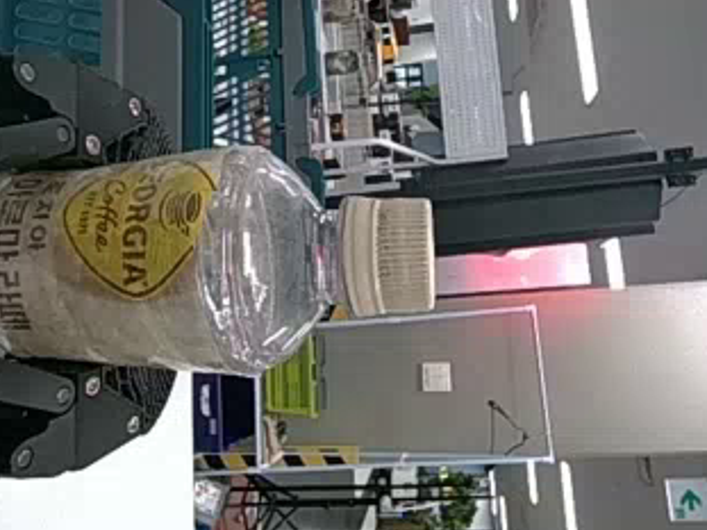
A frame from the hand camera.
Input: Does the camera see the spot at pixel (692, 340) at a greater distance than the spot at pixel (594, 21)? Reply YES or NO.
Output: NO
Input: Camera distance of the spot at pixel (292, 444)?
Output: about 225cm
Input: Quick check: how far is the spot at pixel (692, 365) from the spot at pixel (219, 456)?
Output: about 206cm
Input: Compute the norm of the vector from the spot at pixel (292, 444) to the spot at pixel (692, 340).
Output: about 177cm
Input: Estimate depth: the spot at pixel (271, 467).
Output: about 205cm
Input: how far away is the spot at pixel (692, 365) from the camera in this shot
Output: about 201cm
Input: From this vantage point, how far off is the spot at pixel (219, 456)?
Output: about 224cm
Input: Need depth of the spot at pixel (699, 321) from the camera.
Output: about 203cm
